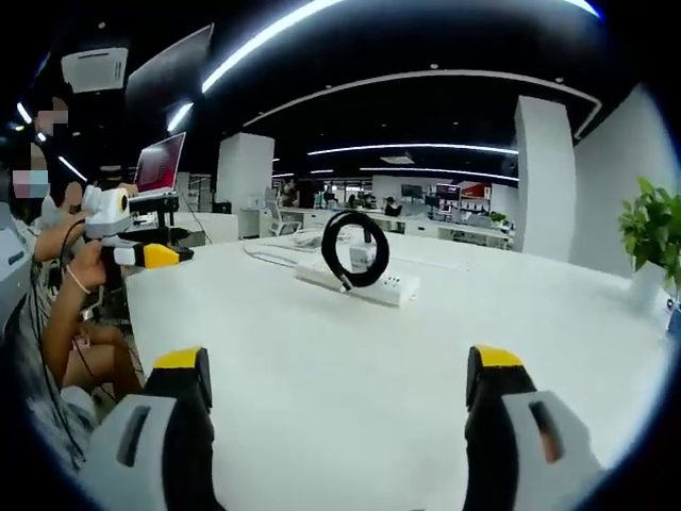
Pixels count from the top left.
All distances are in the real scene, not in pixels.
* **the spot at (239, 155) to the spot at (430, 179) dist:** 4.41 m
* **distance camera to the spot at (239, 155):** 3.92 m
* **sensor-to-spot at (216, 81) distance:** 2.20 m
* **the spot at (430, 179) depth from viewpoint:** 5.05 m
